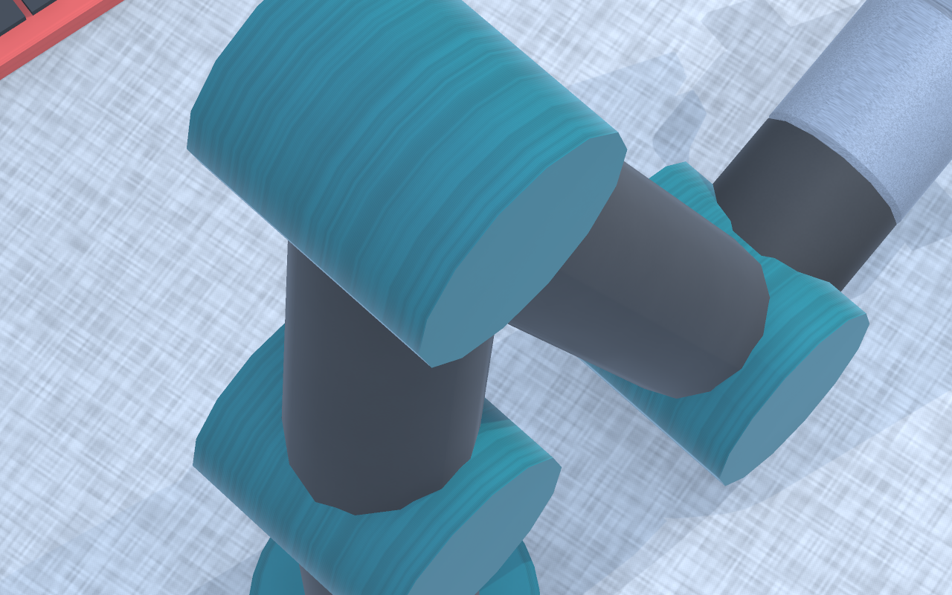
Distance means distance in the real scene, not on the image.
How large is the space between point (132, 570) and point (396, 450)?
0.28 metres

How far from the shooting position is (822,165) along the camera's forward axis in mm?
1225

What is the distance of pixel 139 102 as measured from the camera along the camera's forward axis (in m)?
1.35

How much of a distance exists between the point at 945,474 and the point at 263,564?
25.1 cm

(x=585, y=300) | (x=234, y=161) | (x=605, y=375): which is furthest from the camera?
(x=605, y=375)

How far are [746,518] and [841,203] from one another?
0.13m

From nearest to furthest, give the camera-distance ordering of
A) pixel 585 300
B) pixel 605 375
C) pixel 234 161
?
pixel 234 161, pixel 585 300, pixel 605 375

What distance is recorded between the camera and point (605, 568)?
1275mm

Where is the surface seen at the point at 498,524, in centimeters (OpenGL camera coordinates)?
(0.7, -7.0, -108.8)

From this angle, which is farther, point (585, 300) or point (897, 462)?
point (897, 462)

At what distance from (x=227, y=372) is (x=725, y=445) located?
0.20 metres

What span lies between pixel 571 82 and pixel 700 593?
0.684 ft

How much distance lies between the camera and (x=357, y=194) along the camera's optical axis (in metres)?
0.89

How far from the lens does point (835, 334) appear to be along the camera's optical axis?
120.8 cm

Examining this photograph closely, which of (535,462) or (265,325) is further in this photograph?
(265,325)

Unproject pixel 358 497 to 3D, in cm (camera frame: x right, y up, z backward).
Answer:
(-3.5, -5.9, -105.1)

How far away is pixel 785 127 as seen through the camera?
1.24 m

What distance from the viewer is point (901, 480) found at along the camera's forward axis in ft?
4.22

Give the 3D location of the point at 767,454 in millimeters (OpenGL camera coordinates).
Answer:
(104, -56, -1258)

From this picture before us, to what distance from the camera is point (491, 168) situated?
879 millimetres

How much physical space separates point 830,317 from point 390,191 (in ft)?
1.17

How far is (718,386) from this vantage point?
1201 mm
